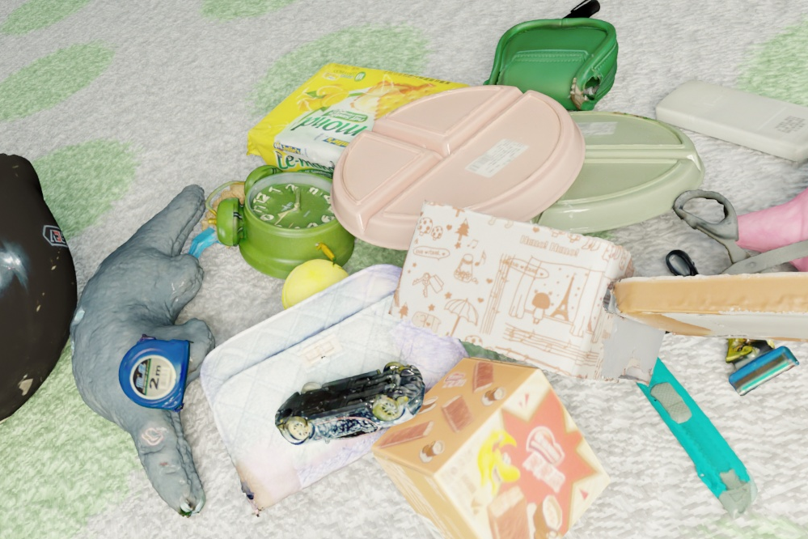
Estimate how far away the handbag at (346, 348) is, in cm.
57.4
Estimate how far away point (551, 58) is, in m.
0.764
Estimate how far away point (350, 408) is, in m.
0.475
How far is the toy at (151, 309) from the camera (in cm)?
67.2
